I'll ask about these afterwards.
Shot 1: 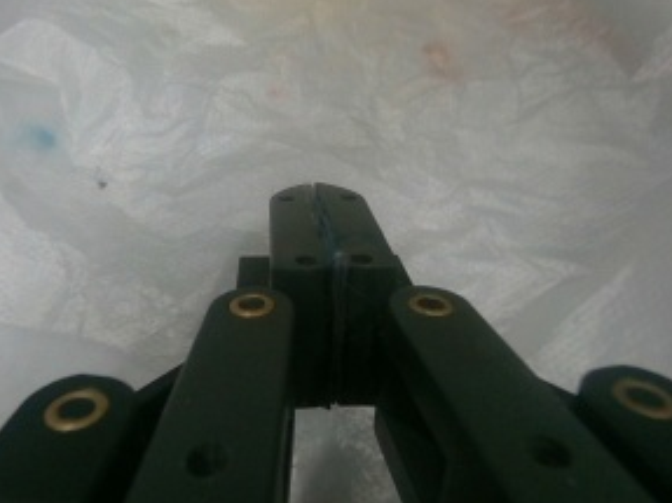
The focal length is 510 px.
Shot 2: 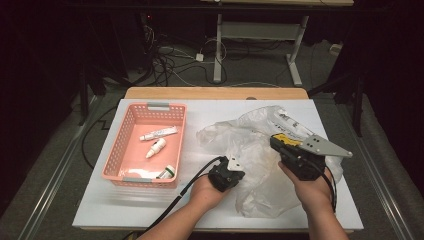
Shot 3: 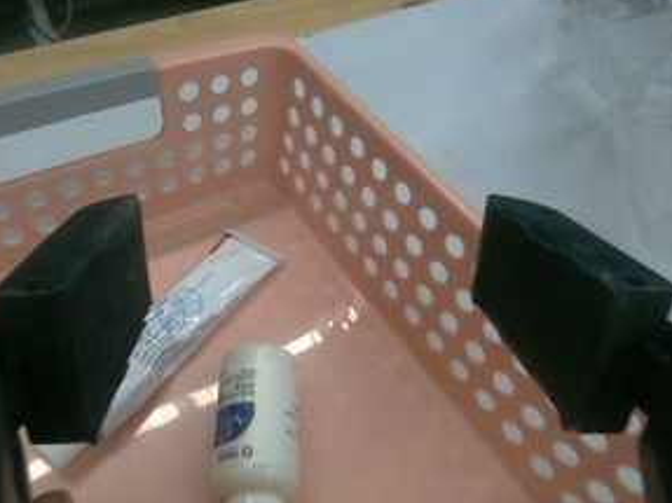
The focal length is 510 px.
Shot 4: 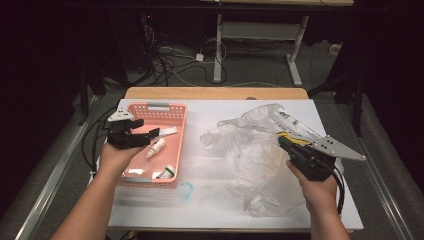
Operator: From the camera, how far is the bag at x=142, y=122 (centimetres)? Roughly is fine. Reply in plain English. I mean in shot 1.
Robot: Along the camera's viewing axis, the bag at x=142, y=122 is 12 cm out.
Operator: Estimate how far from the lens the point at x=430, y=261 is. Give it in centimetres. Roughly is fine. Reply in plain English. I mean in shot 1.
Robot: Relative to the camera, the point at x=430, y=261 sits at a depth of 11 cm.
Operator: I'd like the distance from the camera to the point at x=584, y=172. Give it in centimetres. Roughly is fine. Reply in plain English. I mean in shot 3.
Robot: The depth at the point at x=584, y=172 is 34 cm.
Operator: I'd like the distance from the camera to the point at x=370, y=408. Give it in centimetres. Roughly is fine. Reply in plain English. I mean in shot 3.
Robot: The distance between the lens and the point at x=370, y=408 is 22 cm.
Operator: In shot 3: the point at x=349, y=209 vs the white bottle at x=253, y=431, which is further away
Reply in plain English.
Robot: Of the two, the point at x=349, y=209 and the white bottle at x=253, y=431, the farther is the point at x=349, y=209.
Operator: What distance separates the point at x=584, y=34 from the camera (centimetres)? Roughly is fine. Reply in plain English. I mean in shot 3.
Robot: From the lens, the point at x=584, y=34 is about 42 cm away.
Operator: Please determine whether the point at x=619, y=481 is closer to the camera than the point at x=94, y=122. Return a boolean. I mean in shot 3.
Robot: True
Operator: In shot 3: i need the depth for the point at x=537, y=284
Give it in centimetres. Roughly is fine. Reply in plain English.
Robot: The camera is separated from the point at x=537, y=284 by 9 cm.
